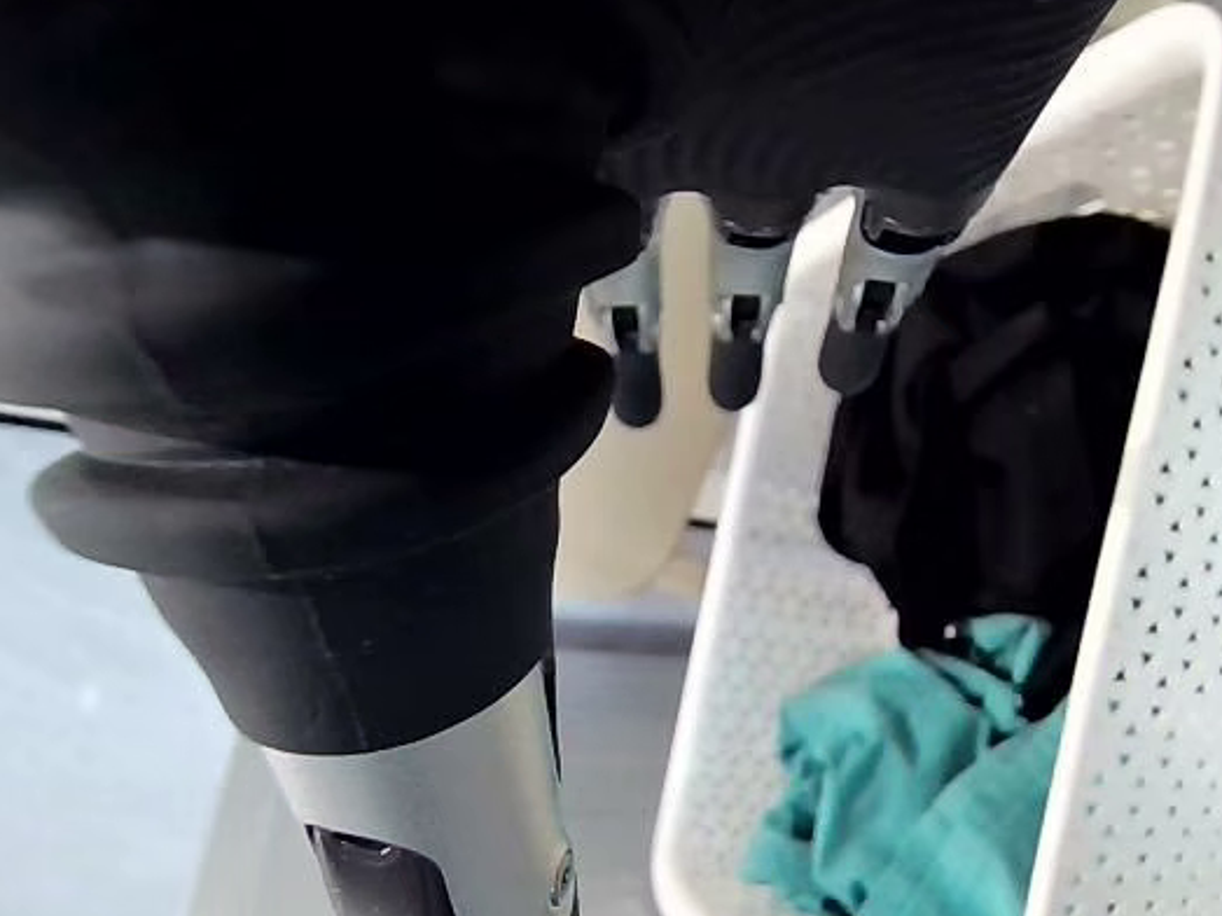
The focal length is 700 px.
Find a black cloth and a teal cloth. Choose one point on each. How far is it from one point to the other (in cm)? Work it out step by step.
Black cloth: at (970, 475), depth ≈ 28.5 cm
Teal cloth: at (903, 835), depth ≈ 26.8 cm
Gap in the image plane ≈ 14.0 cm
Depth gap = 28.5 - 26.8 = 1.7 cm
Straight-line distance = sqrt(gap in the image plane^2 + depth gap^2) = sqrt(14.0^2 + 1.7^2) = 14.1 cm
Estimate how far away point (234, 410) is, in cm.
4.5
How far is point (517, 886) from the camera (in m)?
0.082
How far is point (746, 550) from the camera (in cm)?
35.8
